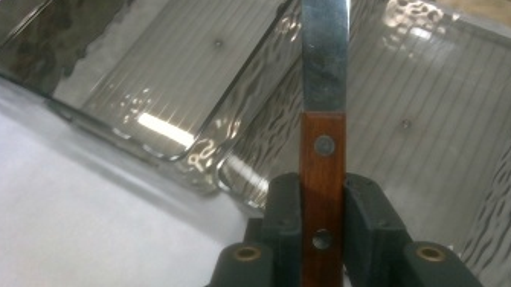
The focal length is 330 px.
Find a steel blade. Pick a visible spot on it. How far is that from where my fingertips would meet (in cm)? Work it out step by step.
Where the fingertips would meet: pixel (317, 196), depth: about 11.2 cm
Steel blade: pixel (324, 46), depth: about 8.8 cm
Forward = object depth - fingertip depth = 8.8 - 11.2 = -2.4 cm
Right of the fingertips: about 0.0 cm
Down from the fingertips: about -4.1 cm
Distance = sqrt(forward^2 + right^2 + down^2) = sqrt((-2.4)^2 + 0.0^2 + (-4.1)^2) = 4.8 cm
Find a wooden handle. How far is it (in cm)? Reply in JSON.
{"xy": [322, 223], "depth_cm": 8.7}
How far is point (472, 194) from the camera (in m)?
0.24
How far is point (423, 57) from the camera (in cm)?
28.6
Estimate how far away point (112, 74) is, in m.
0.29
